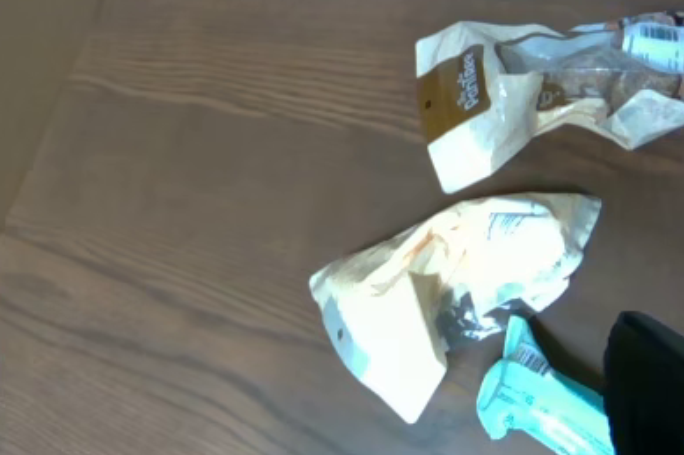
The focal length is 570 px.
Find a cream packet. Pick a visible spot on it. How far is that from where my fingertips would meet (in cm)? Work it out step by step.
Where the fingertips would meet: at (257, 352), depth ≈ 9.5 cm
Cream packet: at (421, 296), depth ≈ 37.9 cm
Ahead = object depth - fingertip depth = 37.9 - 9.5 = 28.4 cm
Right of the fingertips ≈ 10.6 cm
Down from the fingertips ≈ 6.3 cm
Straight-line distance = sqrt(ahead^2 + right^2 + down^2) = sqrt(28.4^2 + 10.6^2 + 6.3^2) = 31.0 cm
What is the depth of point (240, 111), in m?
0.57
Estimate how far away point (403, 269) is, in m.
0.39
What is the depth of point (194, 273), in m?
0.53
